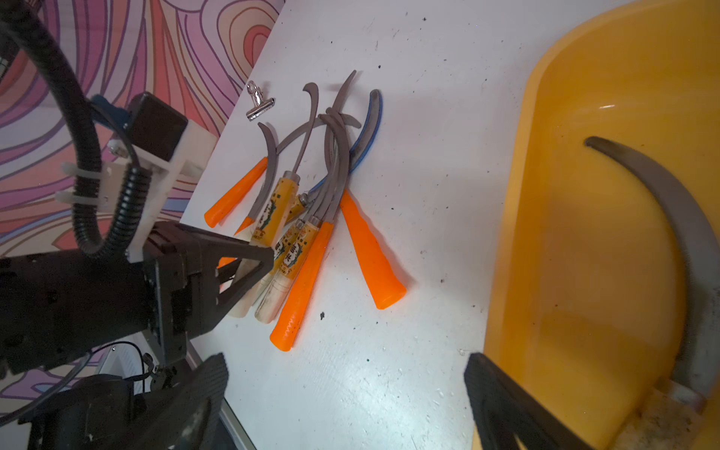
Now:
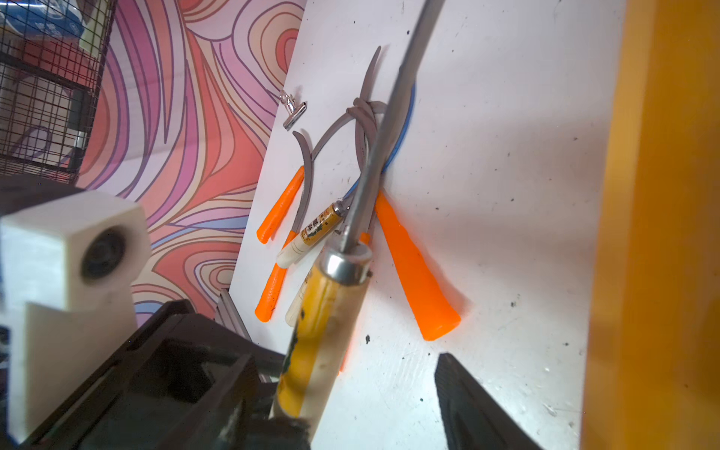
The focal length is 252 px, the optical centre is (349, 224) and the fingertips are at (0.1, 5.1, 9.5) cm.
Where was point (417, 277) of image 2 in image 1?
[373, 259]
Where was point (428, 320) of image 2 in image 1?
[380, 292]
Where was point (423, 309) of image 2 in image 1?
[377, 284]
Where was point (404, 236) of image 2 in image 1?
[364, 227]
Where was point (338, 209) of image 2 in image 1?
[304, 200]
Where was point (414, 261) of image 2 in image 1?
[372, 247]
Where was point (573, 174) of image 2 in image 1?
[486, 195]
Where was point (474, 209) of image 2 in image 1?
[420, 211]
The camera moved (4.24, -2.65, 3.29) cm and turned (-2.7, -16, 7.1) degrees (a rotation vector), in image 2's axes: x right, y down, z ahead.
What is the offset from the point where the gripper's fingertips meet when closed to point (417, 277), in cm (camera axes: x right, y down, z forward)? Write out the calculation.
Same point in image 1: (373, 259)
Lens distortion: small
Without the rotation = (373, 259) rotated by (2.7, 16, -7.1) degrees = (451, 241)
Disparity in y = 241 - 277 = -36 px
Pixels from centre = 241 - 224 = 17 px
Depth = (focal length · move down - pixels from centre · move ahead) / disparity = (252 · (-2.65) - 17 · 3.29) / (-36) = (-667.8 - 55.93) / (-36) = -723.73 / (-36) = 20.1 cm
Right of the camera ≈ 5.5 cm
Down from the camera ≈ 3.9 cm
From the fingertips = (right, down, depth) - fingertips = (5.5, 3.9, 20.1) - (0.1, 5.1, 9.5) = (5.4, -1.2, 10.6) cm
If I closed now, would that point be between the fingertips? no
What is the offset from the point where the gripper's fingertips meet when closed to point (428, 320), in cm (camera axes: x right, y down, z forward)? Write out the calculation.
Same point in image 1: (380, 292)
Lens distortion: small
Without the rotation = (380, 292) rotated by (2.7, 16, -7.1) degrees = (463, 275)
Disparity in y = 275 - 320 = -45 px
Pixels from centre = 275 - 224 = 51 px
Depth = (focal length · move down - pixels from centre · move ahead) / disparity = (252 · (-2.65) - 51 · 3.29) / (-45) = (-667.8 - 167.79) / (-45) = -835.59 / (-45) = 18.6 cm
Right of the camera ≈ 5.9 cm
Down from the camera ≈ 6.6 cm
From the fingertips = (right, down, depth) - fingertips = (5.9, 6.6, 18.6) - (0.1, 5.1, 9.5) = (5.8, 1.5, 9.1) cm
If I closed now, would that point be between the fingertips? no
